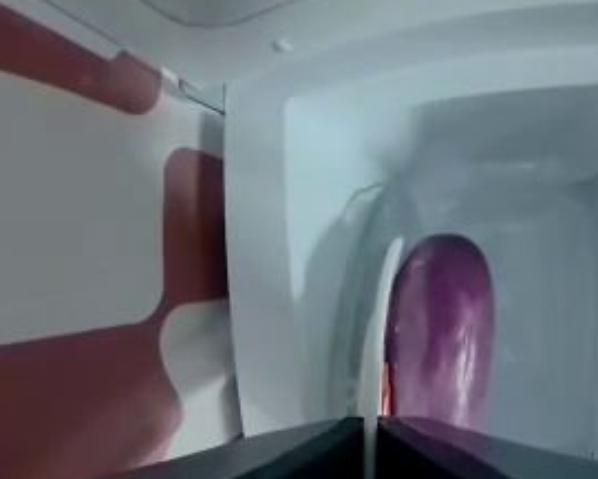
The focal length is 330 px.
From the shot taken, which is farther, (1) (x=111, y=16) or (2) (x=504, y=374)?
(2) (x=504, y=374)

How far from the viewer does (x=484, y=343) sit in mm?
125

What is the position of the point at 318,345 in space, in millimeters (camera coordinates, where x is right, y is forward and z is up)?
(6, 117, -38)

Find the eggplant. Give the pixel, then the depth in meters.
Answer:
(442, 327), 0.126 meters

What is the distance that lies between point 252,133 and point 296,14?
1.69 inches

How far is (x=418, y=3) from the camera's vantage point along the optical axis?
7.3 centimetres

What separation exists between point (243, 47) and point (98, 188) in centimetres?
6.0

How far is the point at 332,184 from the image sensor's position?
134 mm

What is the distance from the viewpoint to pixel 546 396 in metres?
0.253

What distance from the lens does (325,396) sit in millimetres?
117

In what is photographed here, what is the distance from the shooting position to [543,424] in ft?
0.820

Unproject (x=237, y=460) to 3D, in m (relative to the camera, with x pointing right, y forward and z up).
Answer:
(-0.017, 0.074, -0.054)

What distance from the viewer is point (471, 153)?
0.231 metres

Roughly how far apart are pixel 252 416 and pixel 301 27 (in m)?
0.127

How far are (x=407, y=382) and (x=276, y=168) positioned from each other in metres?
0.101

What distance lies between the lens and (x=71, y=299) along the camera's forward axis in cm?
8.4

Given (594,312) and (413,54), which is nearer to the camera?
(413,54)

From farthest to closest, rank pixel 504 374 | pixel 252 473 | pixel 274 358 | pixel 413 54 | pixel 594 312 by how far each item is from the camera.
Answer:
pixel 504 374
pixel 594 312
pixel 274 358
pixel 413 54
pixel 252 473
